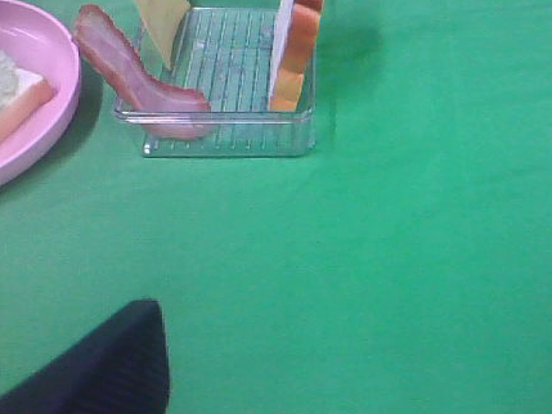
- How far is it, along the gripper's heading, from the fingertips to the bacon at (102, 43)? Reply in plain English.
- Approx. 32.7 cm.
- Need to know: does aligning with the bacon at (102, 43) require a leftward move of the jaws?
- yes
